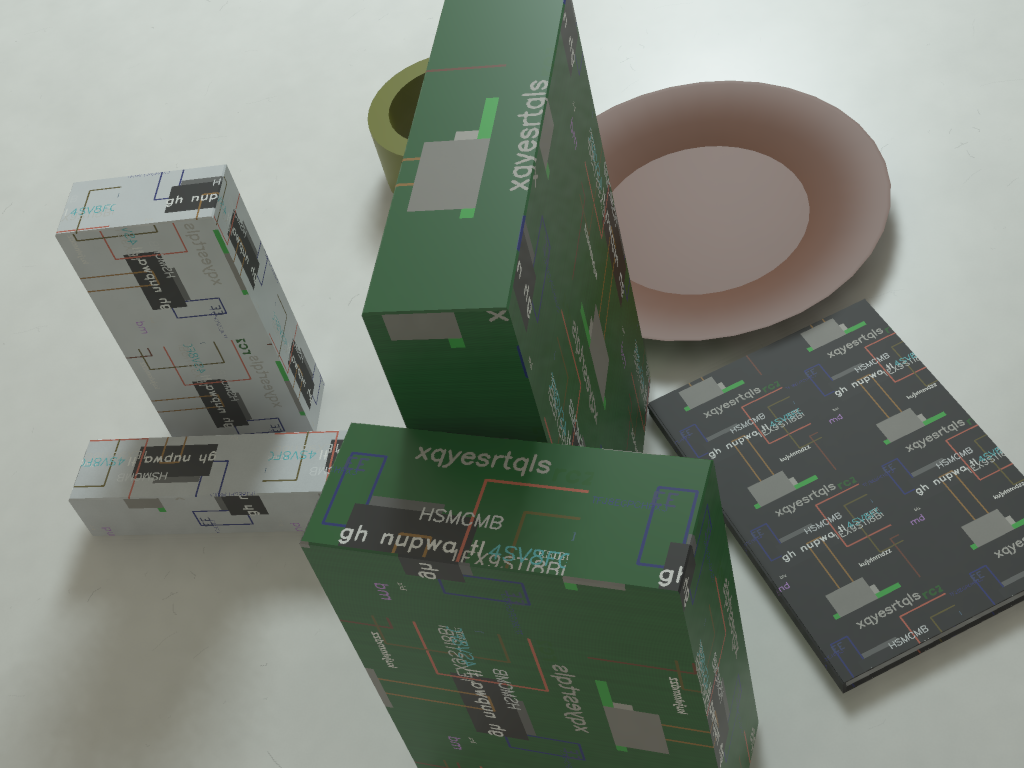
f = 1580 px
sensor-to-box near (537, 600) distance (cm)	58.3
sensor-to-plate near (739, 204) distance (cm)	95.5
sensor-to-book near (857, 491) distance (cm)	79.7
